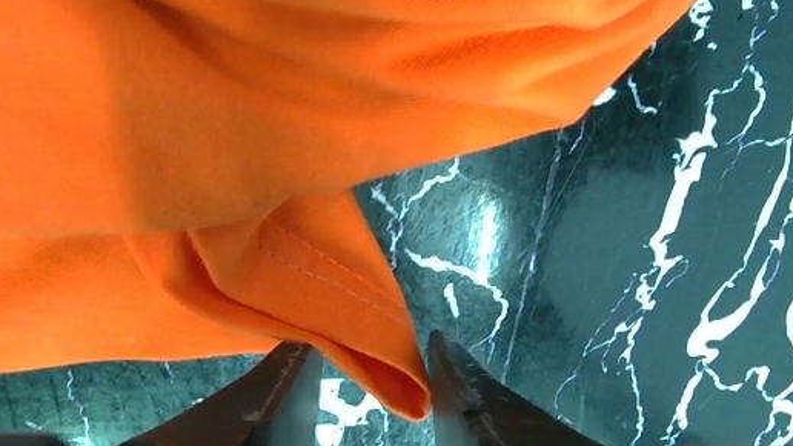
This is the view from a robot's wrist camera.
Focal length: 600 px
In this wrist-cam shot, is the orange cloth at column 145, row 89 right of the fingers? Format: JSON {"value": false}
